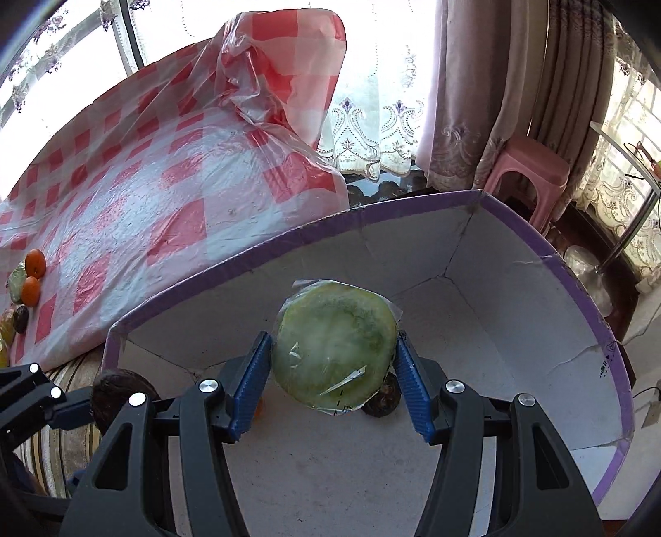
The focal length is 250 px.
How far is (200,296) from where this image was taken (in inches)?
5.83

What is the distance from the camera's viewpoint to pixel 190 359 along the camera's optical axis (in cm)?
19.4

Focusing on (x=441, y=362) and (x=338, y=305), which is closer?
(x=338, y=305)

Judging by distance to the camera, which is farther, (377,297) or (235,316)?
(235,316)

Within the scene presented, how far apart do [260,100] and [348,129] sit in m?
0.786

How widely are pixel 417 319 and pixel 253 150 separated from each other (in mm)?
237

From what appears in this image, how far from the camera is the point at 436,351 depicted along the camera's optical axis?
0.701 ft

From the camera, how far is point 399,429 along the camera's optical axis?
178 millimetres

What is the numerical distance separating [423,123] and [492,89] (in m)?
0.346

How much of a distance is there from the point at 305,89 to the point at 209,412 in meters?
0.347

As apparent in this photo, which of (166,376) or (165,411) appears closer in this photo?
(165,411)

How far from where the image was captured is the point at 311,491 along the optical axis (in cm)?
15.2

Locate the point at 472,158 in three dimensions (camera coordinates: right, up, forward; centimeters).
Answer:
(54.9, 45.1, 81.4)

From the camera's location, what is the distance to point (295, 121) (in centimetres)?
29.3

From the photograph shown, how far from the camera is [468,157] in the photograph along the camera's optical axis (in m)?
0.819

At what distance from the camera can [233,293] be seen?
6.32 inches

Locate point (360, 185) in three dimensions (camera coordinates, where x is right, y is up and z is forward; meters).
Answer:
(0.125, 0.386, 1.061)
